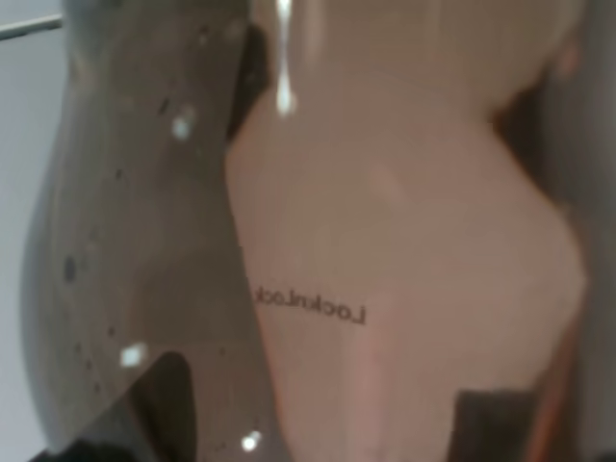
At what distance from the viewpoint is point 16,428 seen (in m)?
0.339

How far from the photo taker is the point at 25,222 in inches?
13.98

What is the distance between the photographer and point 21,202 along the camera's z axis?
357mm

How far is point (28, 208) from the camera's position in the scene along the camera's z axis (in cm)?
35.7

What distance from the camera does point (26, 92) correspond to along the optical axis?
14.05 inches

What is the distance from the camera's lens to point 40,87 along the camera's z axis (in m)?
0.360

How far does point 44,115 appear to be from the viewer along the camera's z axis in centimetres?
36.2

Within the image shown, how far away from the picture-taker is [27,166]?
1.176 feet
